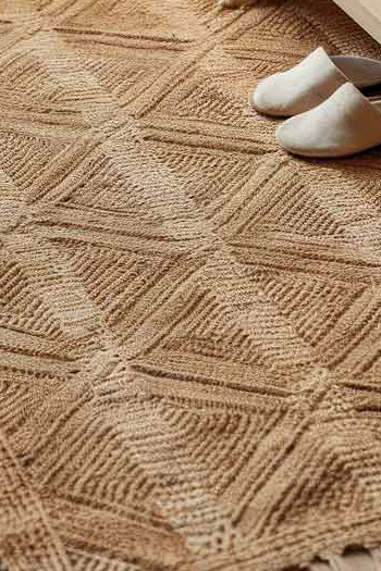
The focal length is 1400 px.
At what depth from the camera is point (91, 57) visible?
2.37 m

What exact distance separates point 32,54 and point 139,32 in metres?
0.20

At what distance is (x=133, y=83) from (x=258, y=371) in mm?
769

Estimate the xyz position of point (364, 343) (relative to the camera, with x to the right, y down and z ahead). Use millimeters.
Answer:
(214, 71, 1722)

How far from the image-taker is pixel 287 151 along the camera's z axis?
210cm

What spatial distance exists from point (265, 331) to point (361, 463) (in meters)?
0.26

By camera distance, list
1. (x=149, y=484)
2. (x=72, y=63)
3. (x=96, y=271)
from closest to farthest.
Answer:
(x=149, y=484) < (x=96, y=271) < (x=72, y=63)

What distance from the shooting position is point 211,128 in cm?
216

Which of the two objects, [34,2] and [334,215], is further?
[34,2]

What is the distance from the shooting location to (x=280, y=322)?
1.76 meters

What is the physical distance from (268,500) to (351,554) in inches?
4.4

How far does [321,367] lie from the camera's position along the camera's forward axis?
1.69 metres

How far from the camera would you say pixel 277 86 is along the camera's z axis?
86.2 inches

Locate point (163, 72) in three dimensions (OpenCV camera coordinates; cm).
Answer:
(-4, -36, 232)

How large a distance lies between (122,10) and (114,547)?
4.30 feet

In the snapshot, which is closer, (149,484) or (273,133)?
(149,484)

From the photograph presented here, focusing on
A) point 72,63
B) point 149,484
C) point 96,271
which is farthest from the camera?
point 72,63

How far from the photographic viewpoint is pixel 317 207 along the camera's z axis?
1.97 metres

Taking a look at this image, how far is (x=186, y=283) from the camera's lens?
6.02ft

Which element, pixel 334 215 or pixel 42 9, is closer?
pixel 334 215

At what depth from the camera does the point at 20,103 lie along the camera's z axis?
2.24 m

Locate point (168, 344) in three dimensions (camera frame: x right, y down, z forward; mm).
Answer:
(-27, 72, 1735)

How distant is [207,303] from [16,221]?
333 millimetres
